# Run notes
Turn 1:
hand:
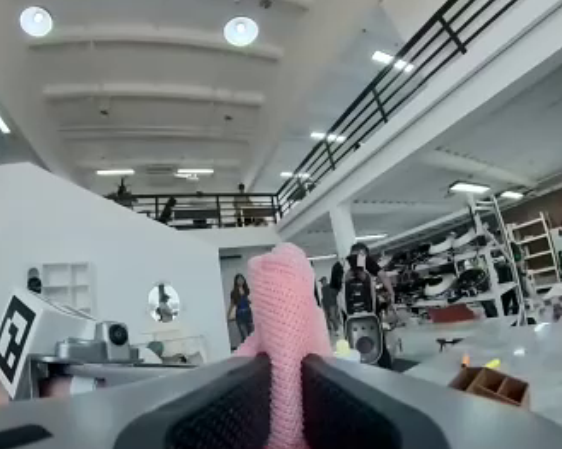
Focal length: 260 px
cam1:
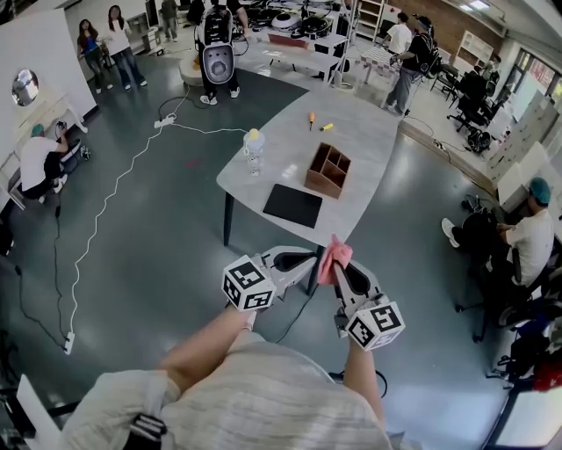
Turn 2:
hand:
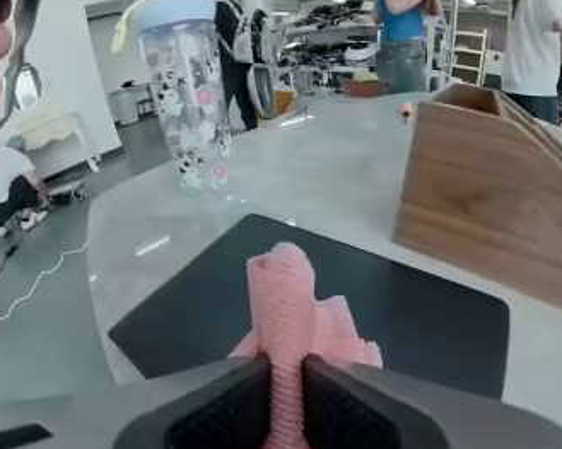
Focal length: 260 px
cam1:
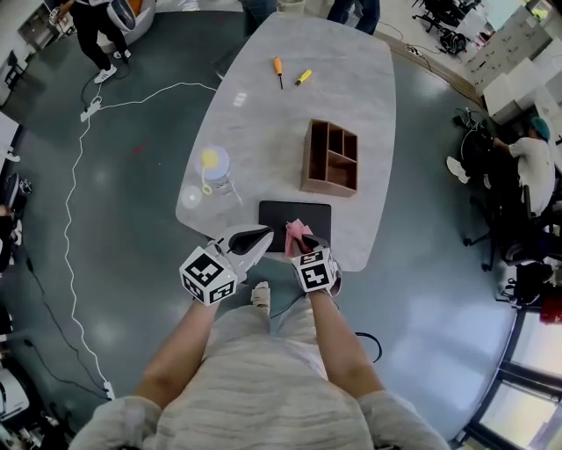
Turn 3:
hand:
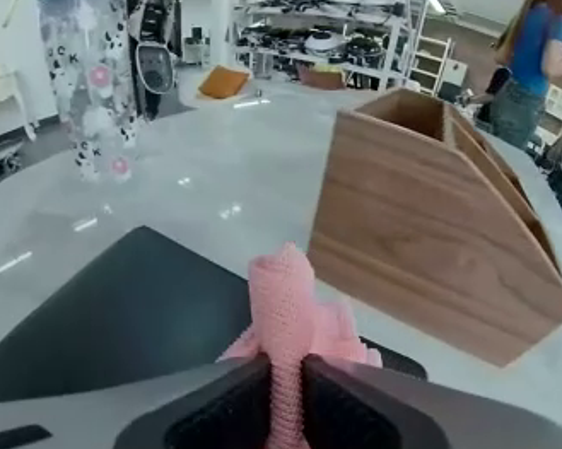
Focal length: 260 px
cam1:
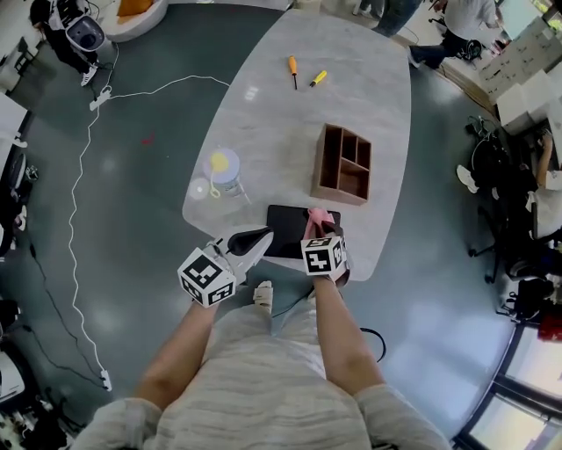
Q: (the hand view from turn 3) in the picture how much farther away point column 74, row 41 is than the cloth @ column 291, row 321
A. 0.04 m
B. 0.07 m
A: A. 0.04 m
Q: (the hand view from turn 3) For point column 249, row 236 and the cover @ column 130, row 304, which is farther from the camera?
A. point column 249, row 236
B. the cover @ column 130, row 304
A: A. point column 249, row 236
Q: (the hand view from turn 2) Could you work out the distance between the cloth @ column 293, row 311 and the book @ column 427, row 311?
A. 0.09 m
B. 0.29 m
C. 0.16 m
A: A. 0.09 m
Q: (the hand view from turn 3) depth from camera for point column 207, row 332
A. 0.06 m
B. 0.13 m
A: B. 0.13 m
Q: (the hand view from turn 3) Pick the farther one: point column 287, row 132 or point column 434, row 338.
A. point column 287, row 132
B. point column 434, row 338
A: A. point column 287, row 132
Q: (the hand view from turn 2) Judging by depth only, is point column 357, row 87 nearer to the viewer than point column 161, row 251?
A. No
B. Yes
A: A. No
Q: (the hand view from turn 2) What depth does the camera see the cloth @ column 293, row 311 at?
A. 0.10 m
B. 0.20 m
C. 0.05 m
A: A. 0.10 m
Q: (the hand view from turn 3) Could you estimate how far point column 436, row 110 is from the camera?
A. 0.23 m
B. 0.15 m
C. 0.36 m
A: A. 0.23 m
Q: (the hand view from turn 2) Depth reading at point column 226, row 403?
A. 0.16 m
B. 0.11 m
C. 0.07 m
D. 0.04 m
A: C. 0.07 m
